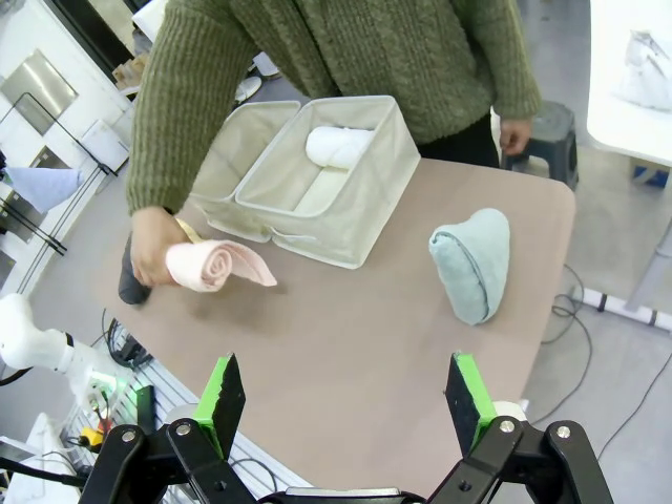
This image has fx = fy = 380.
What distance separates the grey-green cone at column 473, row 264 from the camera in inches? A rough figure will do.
16

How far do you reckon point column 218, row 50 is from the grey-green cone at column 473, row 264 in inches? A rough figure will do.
19

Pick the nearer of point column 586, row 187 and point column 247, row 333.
point column 247, row 333

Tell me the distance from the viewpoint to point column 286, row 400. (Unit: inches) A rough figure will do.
22

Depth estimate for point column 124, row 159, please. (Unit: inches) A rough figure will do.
148

